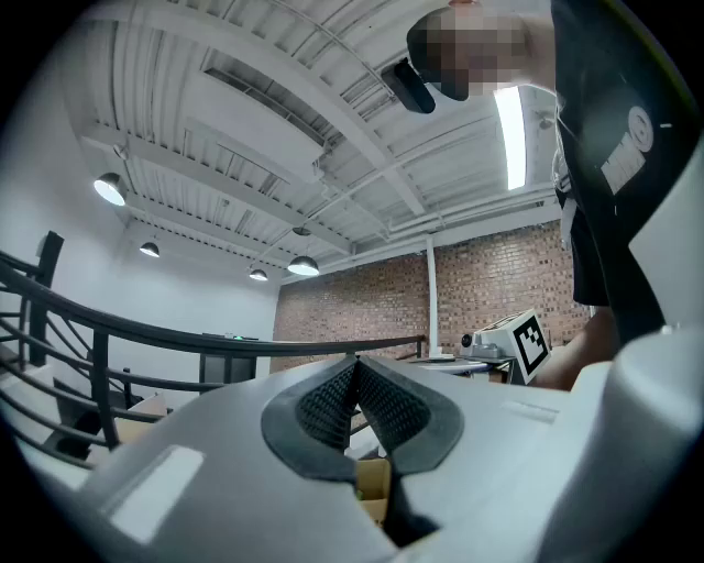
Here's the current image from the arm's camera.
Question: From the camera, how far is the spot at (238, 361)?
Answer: 4.53 meters

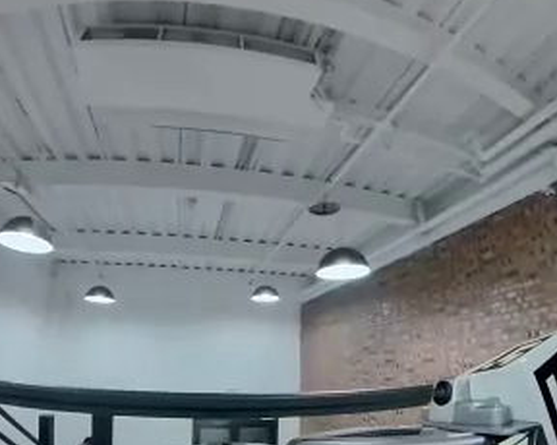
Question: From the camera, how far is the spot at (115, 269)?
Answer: 5.30 meters

